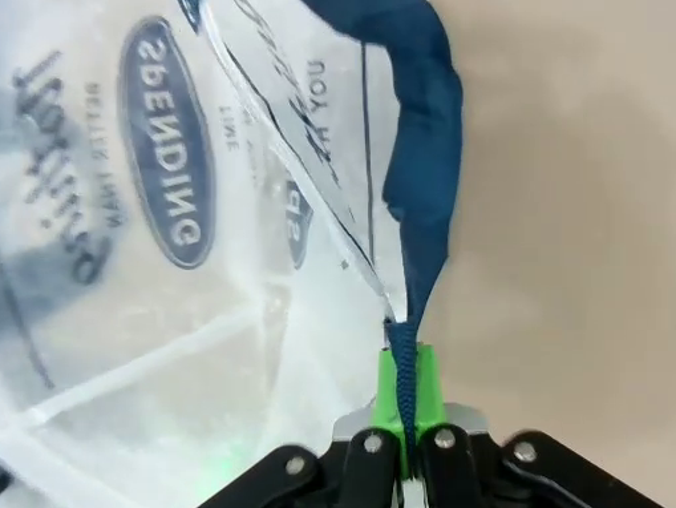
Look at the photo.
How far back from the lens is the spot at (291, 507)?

9 centimetres from the camera.

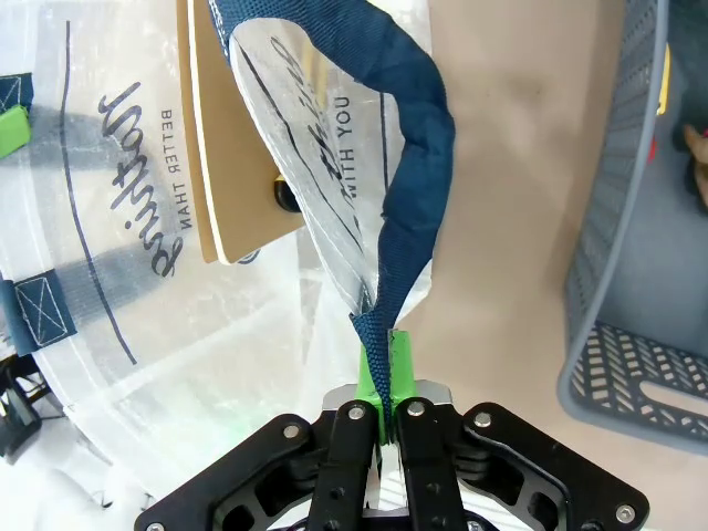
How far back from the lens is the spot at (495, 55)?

27 centimetres from the camera.

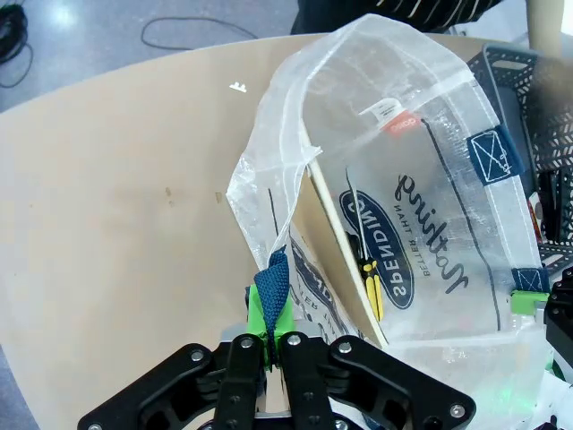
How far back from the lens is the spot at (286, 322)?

12 centimetres from the camera.

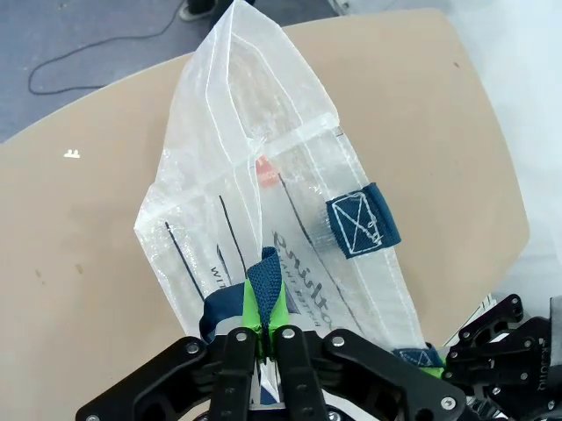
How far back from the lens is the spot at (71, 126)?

32 centimetres from the camera.

